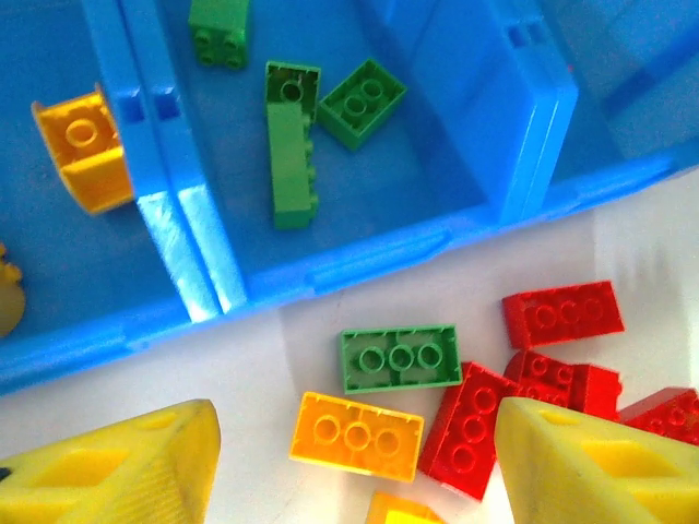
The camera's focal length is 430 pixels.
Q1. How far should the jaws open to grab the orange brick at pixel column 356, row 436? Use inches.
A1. 1.3 inches.

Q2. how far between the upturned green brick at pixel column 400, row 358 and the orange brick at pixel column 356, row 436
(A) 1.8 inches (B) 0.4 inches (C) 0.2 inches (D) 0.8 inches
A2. A

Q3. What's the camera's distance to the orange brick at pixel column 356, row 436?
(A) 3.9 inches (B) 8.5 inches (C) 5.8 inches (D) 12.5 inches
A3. B

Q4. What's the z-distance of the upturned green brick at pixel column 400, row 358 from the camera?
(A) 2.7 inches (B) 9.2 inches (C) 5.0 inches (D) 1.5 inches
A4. B

